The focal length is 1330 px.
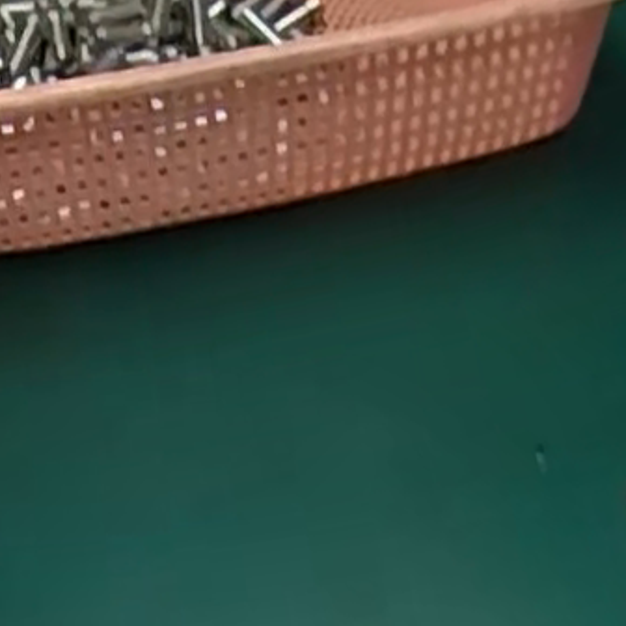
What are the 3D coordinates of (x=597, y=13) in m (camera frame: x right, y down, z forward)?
(0.085, -0.089, 0.398)

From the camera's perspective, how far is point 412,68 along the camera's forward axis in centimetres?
38.8

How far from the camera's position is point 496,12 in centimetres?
37.5

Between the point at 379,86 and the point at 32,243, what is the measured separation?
116mm

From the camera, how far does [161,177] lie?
1.306 feet

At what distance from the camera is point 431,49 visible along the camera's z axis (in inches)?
15.10

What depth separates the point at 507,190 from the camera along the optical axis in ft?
1.43

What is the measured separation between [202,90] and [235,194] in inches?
2.15

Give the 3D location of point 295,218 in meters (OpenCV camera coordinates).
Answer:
(-0.006, -0.030, 0.427)

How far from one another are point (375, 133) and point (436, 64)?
2.9 centimetres

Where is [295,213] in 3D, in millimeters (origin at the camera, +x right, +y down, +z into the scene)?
(-6, -32, 426)

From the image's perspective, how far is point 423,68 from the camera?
39.1 cm

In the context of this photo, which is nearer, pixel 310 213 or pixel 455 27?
pixel 455 27

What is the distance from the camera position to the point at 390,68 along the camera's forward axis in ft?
1.26

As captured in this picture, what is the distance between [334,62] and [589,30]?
8.5 centimetres

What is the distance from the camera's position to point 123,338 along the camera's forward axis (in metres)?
0.43

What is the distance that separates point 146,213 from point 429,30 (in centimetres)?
10.5

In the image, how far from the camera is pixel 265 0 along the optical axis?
1.664ft

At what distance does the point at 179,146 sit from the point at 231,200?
35 millimetres
